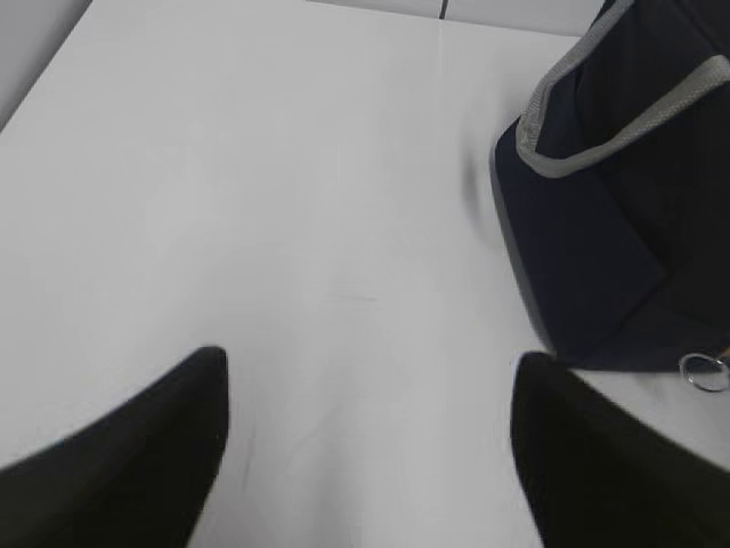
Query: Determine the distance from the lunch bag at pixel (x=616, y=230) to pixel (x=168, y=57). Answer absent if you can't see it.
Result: 18 inches
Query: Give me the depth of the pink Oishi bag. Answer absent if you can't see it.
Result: absent
